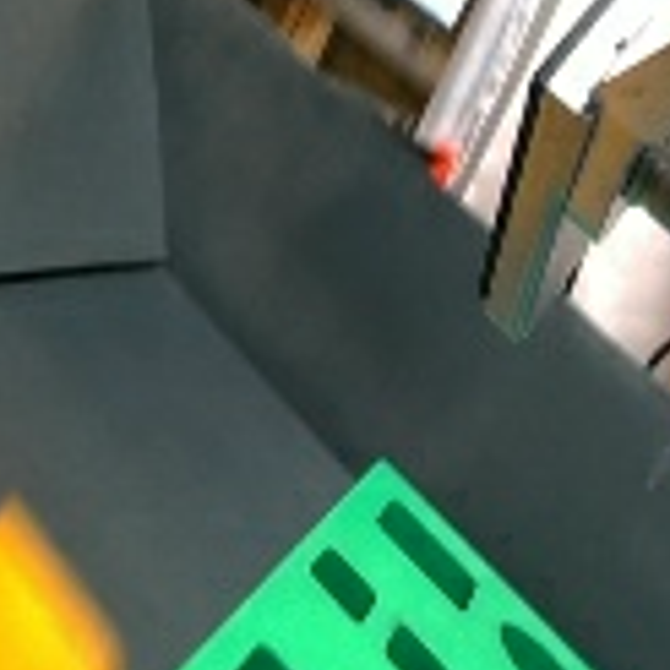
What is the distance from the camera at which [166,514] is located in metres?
0.422

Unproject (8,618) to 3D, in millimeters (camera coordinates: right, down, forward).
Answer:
(-55, 36, 143)

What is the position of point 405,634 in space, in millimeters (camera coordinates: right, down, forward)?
(30, 96, 381)

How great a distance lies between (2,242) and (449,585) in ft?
0.920

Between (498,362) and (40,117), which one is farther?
(498,362)

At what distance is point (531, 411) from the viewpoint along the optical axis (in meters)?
0.533

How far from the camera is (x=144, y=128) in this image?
600mm

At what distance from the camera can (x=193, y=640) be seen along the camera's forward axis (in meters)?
0.376

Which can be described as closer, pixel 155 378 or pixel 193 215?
pixel 155 378

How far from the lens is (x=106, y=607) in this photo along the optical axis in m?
0.357

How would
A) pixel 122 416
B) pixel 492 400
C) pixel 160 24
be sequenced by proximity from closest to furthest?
pixel 122 416 → pixel 492 400 → pixel 160 24

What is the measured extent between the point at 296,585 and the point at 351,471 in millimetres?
207

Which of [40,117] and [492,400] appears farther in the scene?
[492,400]

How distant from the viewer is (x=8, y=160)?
18.73 inches

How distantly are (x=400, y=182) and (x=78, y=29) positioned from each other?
0.228 m

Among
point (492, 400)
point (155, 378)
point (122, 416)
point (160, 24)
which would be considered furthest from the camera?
point (160, 24)

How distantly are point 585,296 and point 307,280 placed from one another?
0.675ft

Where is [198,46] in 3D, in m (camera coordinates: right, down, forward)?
(-0.101, -0.160, 0.611)

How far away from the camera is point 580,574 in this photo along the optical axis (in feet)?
1.705

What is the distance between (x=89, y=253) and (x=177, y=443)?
127mm

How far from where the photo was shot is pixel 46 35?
51.8 centimetres

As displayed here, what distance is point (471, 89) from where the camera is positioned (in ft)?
1.950

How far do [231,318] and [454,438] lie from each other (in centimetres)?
16.3
